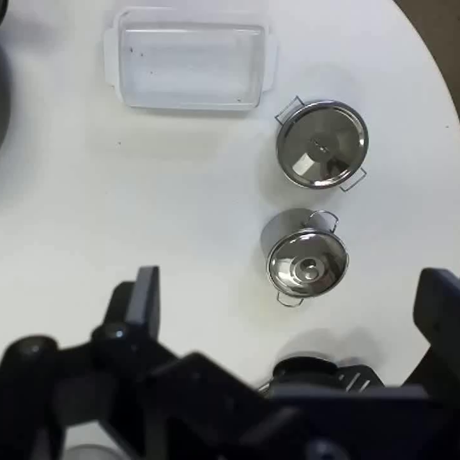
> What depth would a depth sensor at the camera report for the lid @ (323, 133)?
About 507 millimeters
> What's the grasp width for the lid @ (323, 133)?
About 96 millimeters
